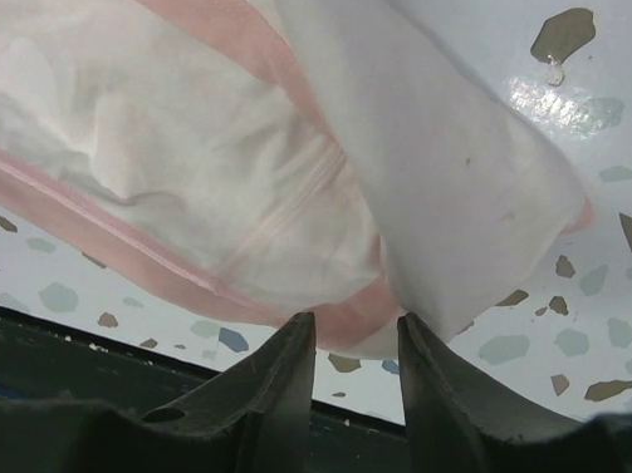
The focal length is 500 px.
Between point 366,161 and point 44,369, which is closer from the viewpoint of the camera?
point 366,161

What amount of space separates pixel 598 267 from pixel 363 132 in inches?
3.69

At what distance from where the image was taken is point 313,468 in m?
0.262

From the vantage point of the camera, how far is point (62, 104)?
6.12 inches

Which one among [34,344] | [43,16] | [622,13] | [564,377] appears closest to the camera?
[622,13]

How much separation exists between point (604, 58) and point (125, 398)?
25.3 centimetres

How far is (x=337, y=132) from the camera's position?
14.7 cm

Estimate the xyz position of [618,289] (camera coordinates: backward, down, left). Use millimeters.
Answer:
(-164, 18, -107)

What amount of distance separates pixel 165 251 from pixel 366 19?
4.02 inches

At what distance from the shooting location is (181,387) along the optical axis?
0.243m

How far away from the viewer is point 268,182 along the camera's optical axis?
160 millimetres

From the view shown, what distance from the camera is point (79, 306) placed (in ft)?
0.739

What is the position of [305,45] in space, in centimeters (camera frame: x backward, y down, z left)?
(-13.6, -5.1, 0.2)

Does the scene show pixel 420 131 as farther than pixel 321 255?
No

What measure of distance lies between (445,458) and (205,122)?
0.384 feet

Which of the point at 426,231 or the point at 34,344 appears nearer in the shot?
the point at 426,231

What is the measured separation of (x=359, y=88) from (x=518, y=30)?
0.144ft

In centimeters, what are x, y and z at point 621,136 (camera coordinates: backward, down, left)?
(-13.5, -2.9, -8.7)

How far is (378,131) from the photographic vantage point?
0.475 ft

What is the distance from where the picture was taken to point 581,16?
12.1 centimetres

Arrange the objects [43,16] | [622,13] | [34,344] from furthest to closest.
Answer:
[34,344] → [43,16] → [622,13]

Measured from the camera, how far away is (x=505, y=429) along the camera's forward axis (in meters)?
0.063

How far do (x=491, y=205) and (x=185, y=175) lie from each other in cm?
9.7
